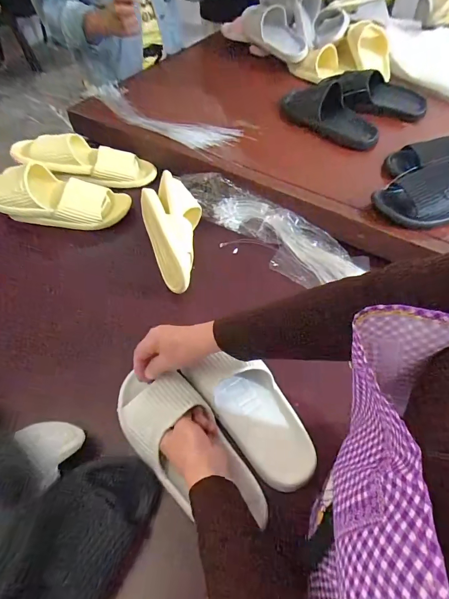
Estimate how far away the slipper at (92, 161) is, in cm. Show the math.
Edge pixels: (15, 142), (153, 180)
Actual span parallel to the image plane ≈ 33.1 cm
Span in the image = √((153 - 15)² + (180 - 142)²) = 143 px
Focal length ≈ 340 px
Distance = focal length · actual span / span in the image = 340 · 33.1 / 143 = 78.7 cm
